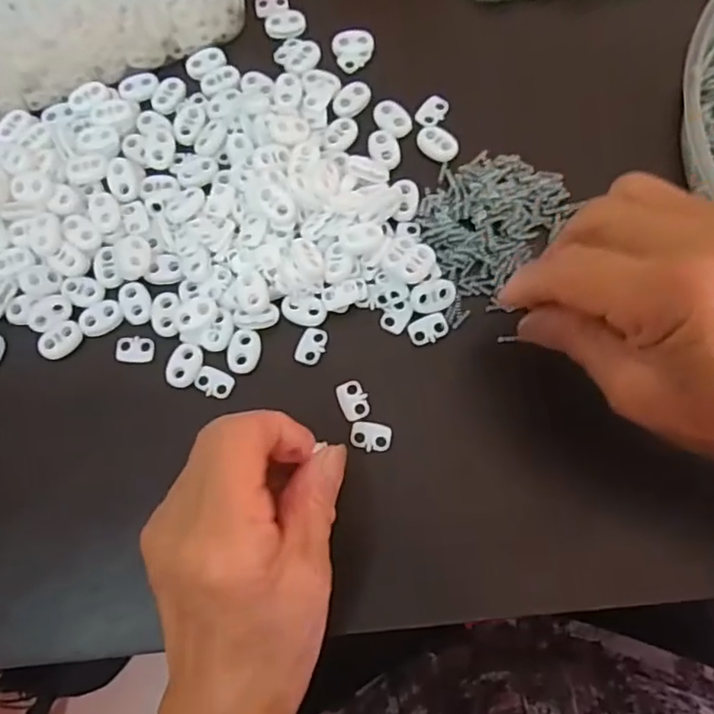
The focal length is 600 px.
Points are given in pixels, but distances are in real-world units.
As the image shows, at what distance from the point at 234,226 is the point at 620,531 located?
274 millimetres

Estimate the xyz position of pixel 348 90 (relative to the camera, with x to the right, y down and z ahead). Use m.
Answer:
(-0.006, -0.143, 0.337)

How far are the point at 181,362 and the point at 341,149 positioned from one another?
14.2cm

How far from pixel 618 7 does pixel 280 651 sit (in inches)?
15.34

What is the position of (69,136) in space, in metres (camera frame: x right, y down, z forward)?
(-0.155, -0.118, 0.321)

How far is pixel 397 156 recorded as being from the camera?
1.072ft

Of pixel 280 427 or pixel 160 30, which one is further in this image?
pixel 160 30

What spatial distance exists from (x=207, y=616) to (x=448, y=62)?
339 millimetres

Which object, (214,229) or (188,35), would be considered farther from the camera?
(188,35)

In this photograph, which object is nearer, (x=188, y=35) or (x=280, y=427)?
(x=280, y=427)

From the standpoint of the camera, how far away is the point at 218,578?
0.596 feet

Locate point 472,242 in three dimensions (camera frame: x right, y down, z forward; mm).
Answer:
(57, -56, 312)

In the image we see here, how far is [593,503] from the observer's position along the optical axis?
0.355 m

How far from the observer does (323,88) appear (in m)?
0.337

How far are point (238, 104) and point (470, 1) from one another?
0.151 m

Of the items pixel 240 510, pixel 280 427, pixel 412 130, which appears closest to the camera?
pixel 240 510

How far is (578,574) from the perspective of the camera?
1.180 ft

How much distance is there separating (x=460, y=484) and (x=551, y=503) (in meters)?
0.054

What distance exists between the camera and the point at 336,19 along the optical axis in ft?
1.216

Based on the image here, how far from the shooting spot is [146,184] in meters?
0.319

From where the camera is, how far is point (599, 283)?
0.216 metres

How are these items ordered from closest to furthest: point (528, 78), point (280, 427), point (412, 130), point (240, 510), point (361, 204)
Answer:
point (240, 510)
point (280, 427)
point (361, 204)
point (412, 130)
point (528, 78)

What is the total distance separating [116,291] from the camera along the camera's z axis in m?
0.302
